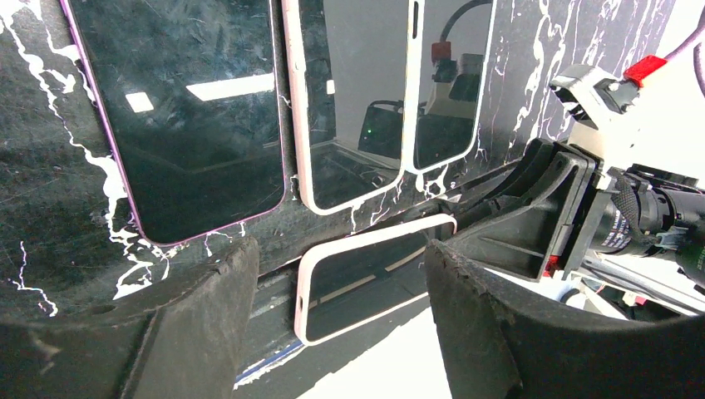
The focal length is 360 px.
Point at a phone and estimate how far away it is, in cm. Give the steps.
Location: (177, 56)
Edges: (104, 126), (278, 67)
Apparent size = √((278 - 104)² + (126 - 67)²) = 184 px
Actual size ≈ 7.4 cm
Depth = focal length · actual size / apparent size = 360 · 7.4 / 184 = 14.5 cm
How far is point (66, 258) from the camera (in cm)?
14.4
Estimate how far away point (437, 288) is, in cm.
12.7
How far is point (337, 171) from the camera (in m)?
0.20
